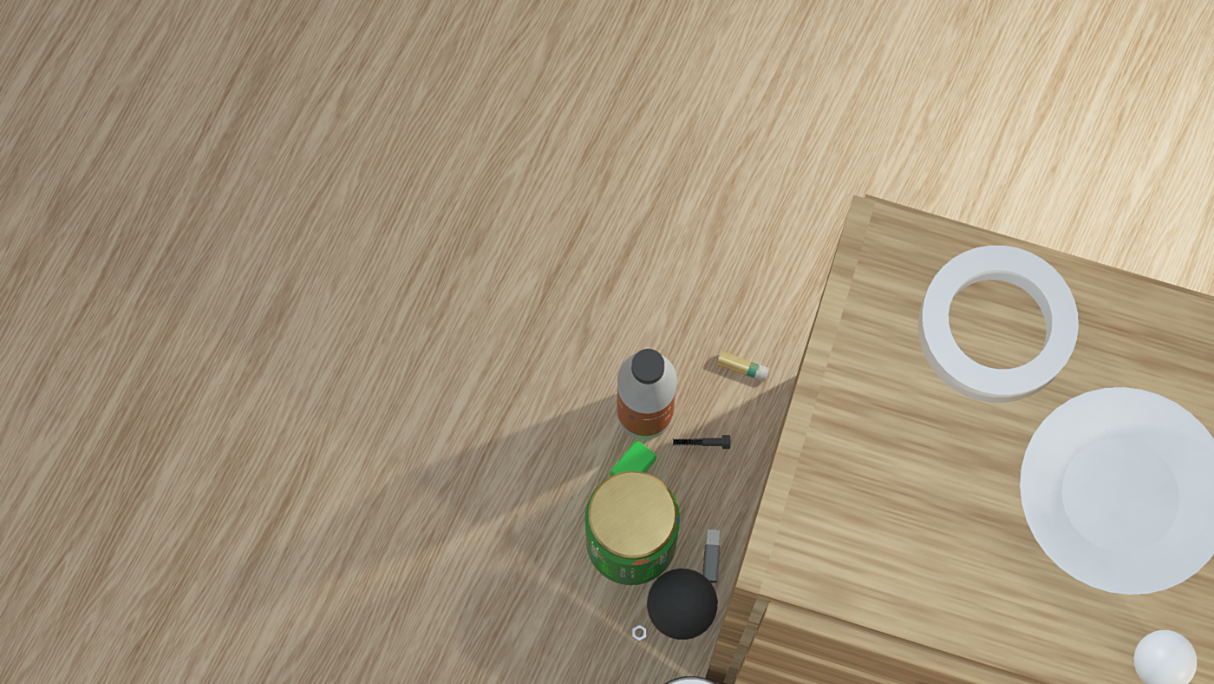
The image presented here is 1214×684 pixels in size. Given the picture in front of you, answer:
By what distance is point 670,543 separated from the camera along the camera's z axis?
1992 mm

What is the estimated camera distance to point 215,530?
2.11 metres

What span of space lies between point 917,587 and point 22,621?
93.8 cm

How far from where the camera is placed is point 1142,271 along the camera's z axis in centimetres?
218.4

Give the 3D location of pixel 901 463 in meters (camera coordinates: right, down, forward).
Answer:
(0.214, 0.089, 1.597)

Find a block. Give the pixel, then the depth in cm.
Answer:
(635, 459), 210.6 cm

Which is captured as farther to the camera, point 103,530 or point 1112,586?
point 103,530

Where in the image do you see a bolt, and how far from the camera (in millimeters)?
(705,442), 2126 millimeters

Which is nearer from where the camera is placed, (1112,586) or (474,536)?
(1112,586)

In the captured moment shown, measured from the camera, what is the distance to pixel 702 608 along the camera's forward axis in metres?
2.03

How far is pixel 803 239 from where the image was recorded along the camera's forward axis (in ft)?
7.20

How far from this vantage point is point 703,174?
2.21 meters

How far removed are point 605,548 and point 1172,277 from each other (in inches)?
25.63

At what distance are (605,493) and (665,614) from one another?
0.14m

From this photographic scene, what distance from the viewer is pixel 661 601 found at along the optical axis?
6.670 ft

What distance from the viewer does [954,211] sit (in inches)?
86.67

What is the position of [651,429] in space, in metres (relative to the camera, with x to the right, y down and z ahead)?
(0.043, 0.083, 2.098)

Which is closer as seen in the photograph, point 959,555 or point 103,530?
point 959,555

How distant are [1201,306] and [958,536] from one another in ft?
0.84
